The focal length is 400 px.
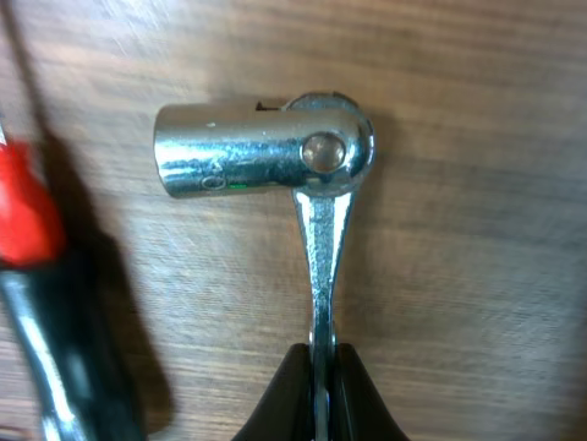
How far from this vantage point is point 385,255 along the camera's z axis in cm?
9.2

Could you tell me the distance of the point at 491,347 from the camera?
100 millimetres

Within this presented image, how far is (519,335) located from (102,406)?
105 millimetres

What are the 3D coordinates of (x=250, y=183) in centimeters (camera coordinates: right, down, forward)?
(-0.7, -0.7, 7.1)

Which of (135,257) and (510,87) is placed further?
(135,257)

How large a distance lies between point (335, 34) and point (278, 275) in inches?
2.15

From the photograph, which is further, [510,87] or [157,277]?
[157,277]

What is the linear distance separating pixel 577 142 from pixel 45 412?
0.134 meters

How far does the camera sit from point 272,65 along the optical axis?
0.259 ft

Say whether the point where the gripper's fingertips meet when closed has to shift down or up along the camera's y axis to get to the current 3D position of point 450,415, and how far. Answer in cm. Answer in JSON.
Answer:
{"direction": "down", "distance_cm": 2.2}

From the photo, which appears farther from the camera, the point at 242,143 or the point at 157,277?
the point at 157,277

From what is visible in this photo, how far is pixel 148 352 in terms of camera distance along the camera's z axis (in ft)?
0.364

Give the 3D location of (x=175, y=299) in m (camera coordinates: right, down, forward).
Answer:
(-0.030, 0.020, 0.103)

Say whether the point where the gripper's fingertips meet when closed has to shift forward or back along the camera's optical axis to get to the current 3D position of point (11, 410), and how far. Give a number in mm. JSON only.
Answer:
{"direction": "forward", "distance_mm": 30}

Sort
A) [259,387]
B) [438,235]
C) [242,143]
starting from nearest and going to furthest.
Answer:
[242,143], [438,235], [259,387]

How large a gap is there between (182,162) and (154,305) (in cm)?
4.9

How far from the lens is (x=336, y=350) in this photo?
8.6 cm

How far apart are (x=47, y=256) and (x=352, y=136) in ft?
0.221

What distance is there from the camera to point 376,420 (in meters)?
0.059

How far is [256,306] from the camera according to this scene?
0.102 meters

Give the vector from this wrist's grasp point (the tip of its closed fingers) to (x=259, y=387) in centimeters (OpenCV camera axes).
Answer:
(-1.6, 1.3, 1.8)

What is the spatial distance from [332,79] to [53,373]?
0.290 ft

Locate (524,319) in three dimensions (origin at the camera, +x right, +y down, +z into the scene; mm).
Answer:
(58, 25, 96)

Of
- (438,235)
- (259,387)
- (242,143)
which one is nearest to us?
(242,143)

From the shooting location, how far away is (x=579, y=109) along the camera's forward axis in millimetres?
75

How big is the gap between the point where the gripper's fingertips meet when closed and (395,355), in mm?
22

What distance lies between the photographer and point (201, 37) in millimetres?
78
